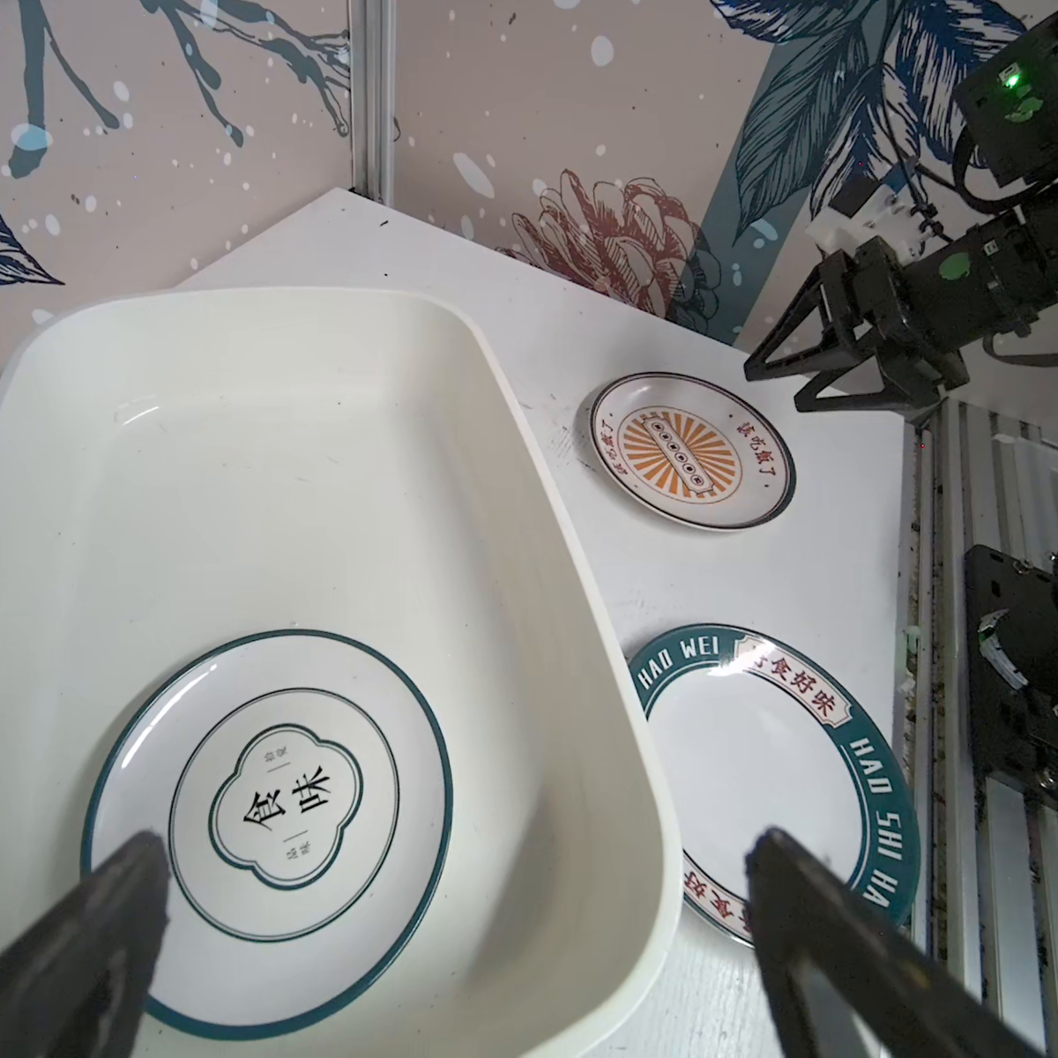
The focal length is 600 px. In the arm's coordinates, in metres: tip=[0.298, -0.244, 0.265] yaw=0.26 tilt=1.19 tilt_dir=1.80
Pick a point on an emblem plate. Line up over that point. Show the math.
Emblem plate: at (286, 795)
Going straight down, the gripper lands at: (407, 1003)
Offset right in the picture ~ -0.069 m
Offset up in the picture ~ 0.084 m
Picture right, in the arm's axes = (cos(yaw), sin(yaw)) = (cos(0.26), sin(0.26)) = (0.966, 0.257)
Picture up, in the arm's axes = (-sin(yaw), cos(yaw)) = (-0.257, 0.966)
Move = offset right * picture right + offset up * picture up = -0.069 * (0.966, 0.257) + 0.084 * (-0.257, 0.966) = (-0.088, 0.063) m
Target = tip + move = (0.298, -0.244) + (-0.088, 0.063) = (0.210, -0.181) m
Distance to move = sqrt((-0.088)**2 + 0.063**2) = 0.108 m
Already lined up (within 0.02 m)? 0.108 >= 0.02, so no
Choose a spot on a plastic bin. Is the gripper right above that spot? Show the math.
Plastic bin: at (253, 303)
Going straight down, the gripper lands at: (407, 1003)
Offset right in the picture ~ -0.140 m
Offset up in the picture ~ 0.397 m
Picture right, in the arm's axes = (cos(yaw), sin(yaw)) = (cos(0.26), sin(0.26)) = (0.966, 0.257)
Picture up, in the arm's axes = (-sin(yaw), cos(yaw)) = (-0.257, 0.966)
Move = offset right * picture right + offset up * picture up = -0.140 * (0.966, 0.257) + 0.397 * (-0.257, 0.966) = (-0.237, 0.348) m
Target = tip + move = (0.298, -0.244) + (-0.237, 0.348) = (0.061, 0.104) m
Distance to move = sqrt((-0.237)**2 + 0.348**2) = 0.421 m
Lined up (within 0.02 m)? 0.421 >= 0.02, so no
